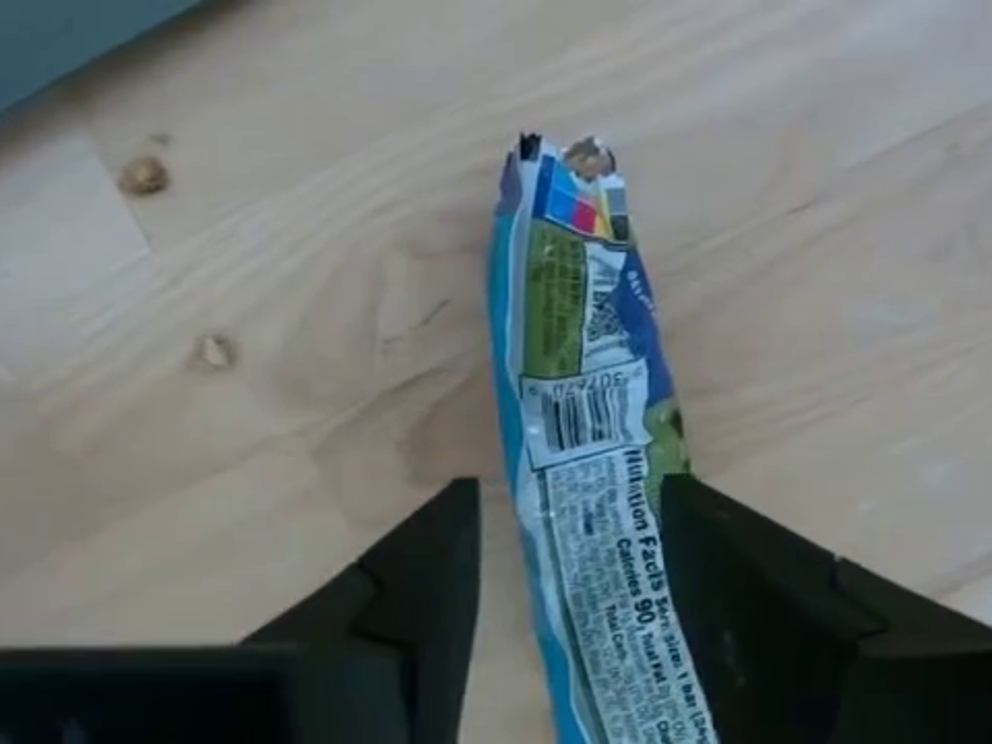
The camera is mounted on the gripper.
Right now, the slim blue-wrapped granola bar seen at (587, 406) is 0.015 m from the gripper tips.
